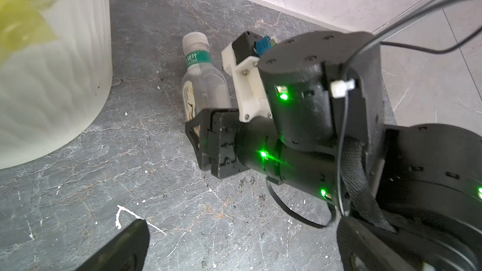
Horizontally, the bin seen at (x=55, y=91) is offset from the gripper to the left.
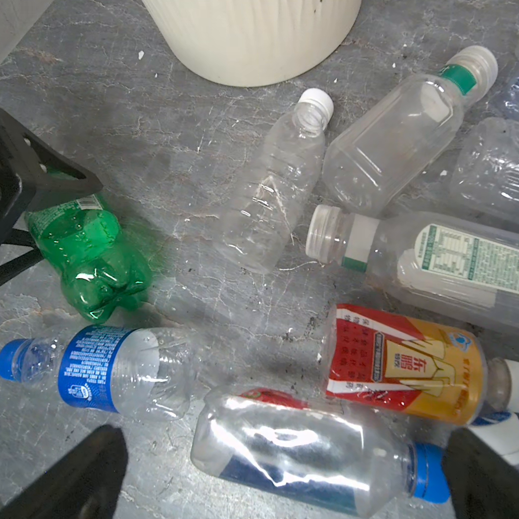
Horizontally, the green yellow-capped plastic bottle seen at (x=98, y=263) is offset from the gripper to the left.
